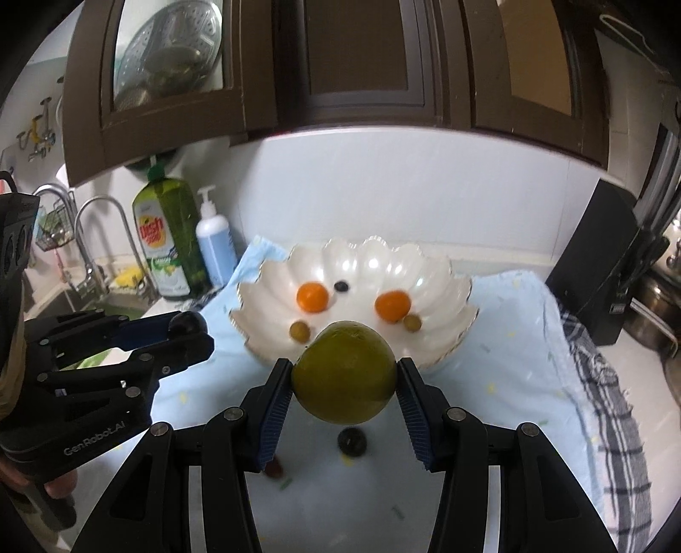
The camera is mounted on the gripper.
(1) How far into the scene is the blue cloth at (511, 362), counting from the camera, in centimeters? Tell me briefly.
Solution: Along the camera's viewing axis, the blue cloth at (511, 362) is 26.1 cm out.
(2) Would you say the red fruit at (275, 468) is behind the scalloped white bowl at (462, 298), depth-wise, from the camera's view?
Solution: nope
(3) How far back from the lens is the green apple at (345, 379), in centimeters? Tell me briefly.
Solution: The green apple at (345, 379) sits 9.6 cm from the camera.
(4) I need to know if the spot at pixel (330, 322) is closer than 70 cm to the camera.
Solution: yep
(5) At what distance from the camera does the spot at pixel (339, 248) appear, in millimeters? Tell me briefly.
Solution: The spot at pixel (339, 248) has a depth from the camera of 418 mm.
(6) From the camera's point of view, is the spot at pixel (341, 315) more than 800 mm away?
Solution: nope
